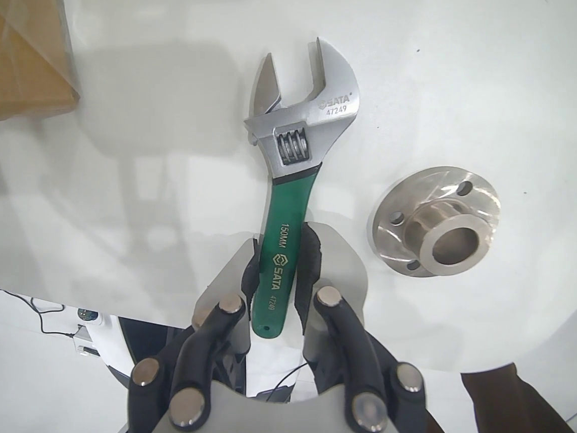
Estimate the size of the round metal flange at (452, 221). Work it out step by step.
Real size: about 5.7 cm
Opposite edges: (373, 221), (497, 221)
Size in pixels = 497 - 373 = 124 px
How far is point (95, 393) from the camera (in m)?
1.376
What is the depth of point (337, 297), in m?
0.085
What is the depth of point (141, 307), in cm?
16.5
